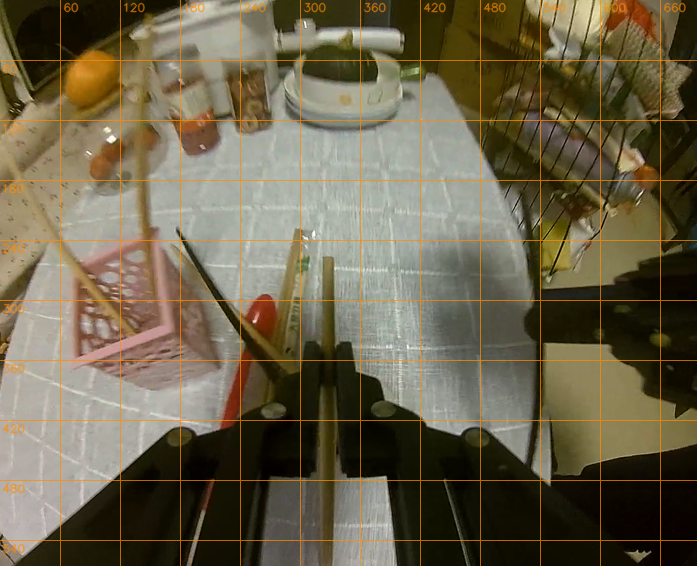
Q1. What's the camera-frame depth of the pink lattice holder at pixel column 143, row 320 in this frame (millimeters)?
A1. 227 millimeters

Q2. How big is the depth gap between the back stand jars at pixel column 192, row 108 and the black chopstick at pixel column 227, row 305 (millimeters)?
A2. 42 millimeters

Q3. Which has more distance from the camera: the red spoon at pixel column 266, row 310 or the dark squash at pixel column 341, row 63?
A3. the dark squash

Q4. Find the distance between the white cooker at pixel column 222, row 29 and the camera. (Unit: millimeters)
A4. 262 millimeters

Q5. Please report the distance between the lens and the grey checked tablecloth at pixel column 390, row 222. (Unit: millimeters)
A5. 306 millimeters

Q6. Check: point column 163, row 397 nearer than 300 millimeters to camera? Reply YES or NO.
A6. YES

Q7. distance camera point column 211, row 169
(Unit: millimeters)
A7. 334 millimeters

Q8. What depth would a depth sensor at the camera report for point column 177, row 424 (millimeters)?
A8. 197 millimeters

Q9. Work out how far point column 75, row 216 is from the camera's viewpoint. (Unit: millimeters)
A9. 293 millimeters

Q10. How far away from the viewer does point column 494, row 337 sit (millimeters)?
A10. 250 millimeters

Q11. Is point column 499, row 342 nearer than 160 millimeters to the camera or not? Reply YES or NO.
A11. NO

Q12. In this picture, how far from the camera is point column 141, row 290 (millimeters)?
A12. 195 millimeters

